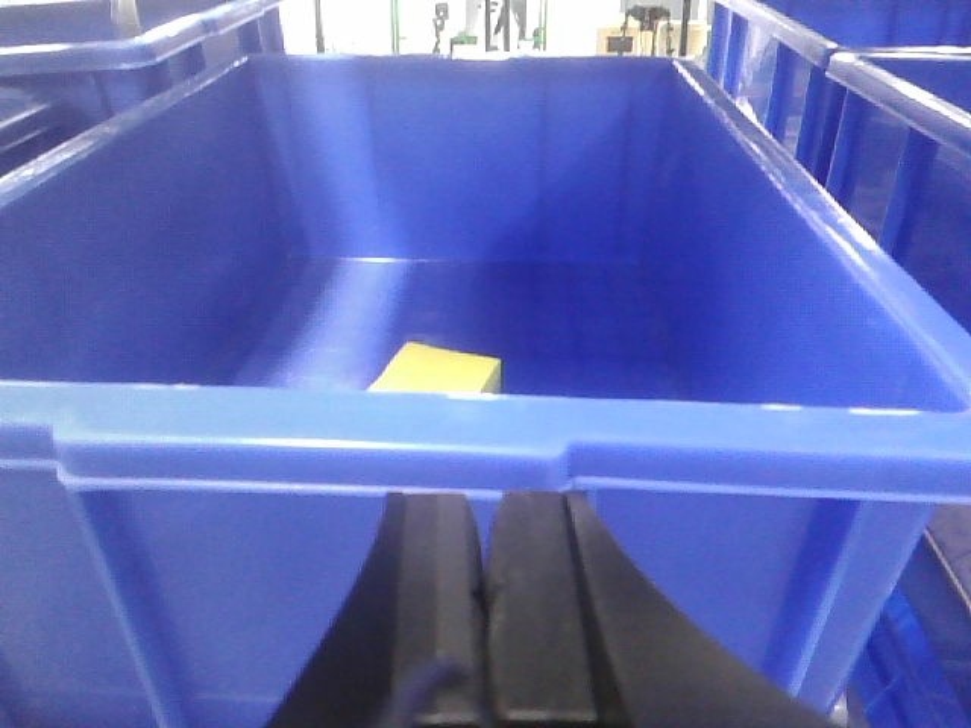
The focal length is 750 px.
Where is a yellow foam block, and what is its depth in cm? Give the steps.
Pixel: (440, 369)
Edges: (386, 366), (503, 369)
Apparent size = √((503 − 386)² + (369 − 366)²) = 117 px
Actual size ≈ 6.4 cm
Depth = focal length × actual size / apparent size = 750 × 6.4 / 117 = 41.0 cm
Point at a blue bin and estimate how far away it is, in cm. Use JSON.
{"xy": [486, 440], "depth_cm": 17.7}
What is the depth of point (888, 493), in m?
0.179
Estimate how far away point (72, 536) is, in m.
0.210
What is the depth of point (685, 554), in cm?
20.7
